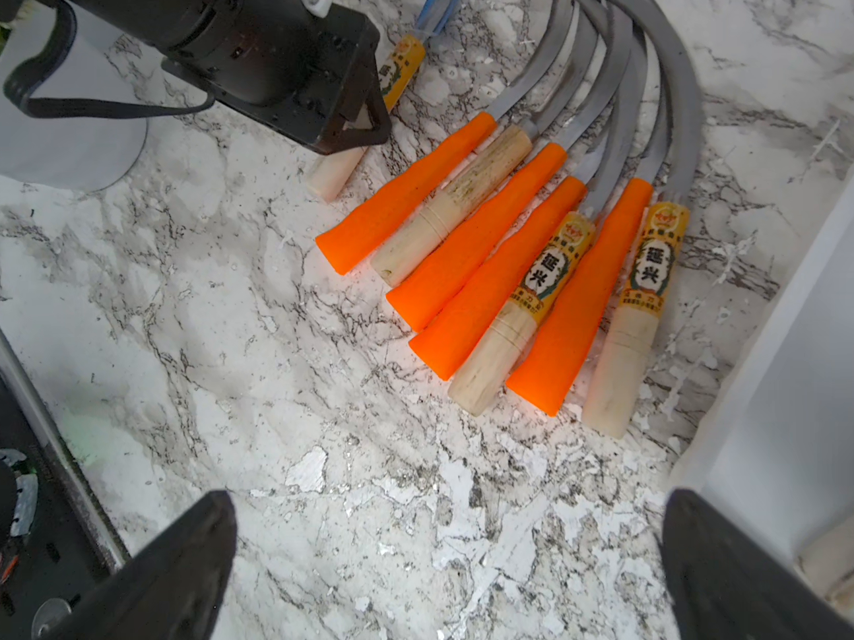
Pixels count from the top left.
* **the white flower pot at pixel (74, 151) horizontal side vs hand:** left
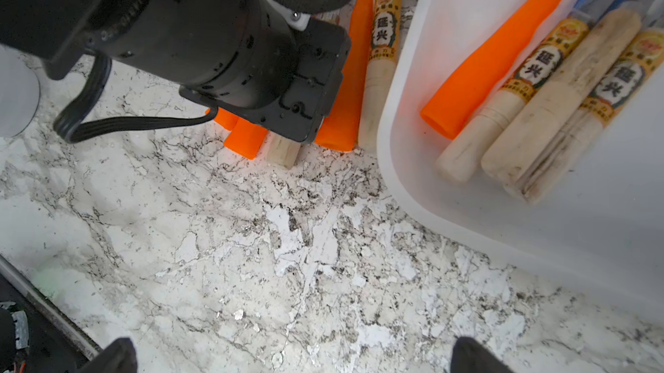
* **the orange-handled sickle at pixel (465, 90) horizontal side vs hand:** right
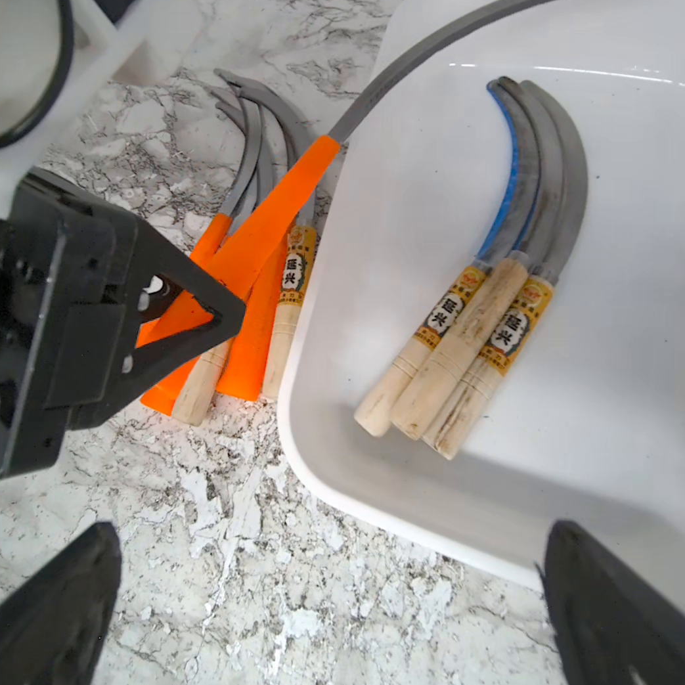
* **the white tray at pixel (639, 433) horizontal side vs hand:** right
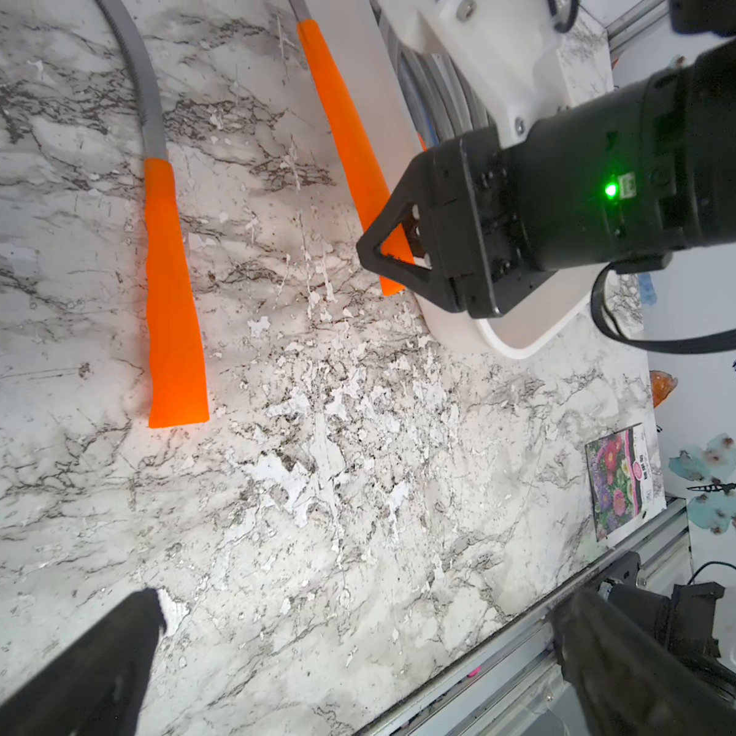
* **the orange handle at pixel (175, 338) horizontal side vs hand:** left
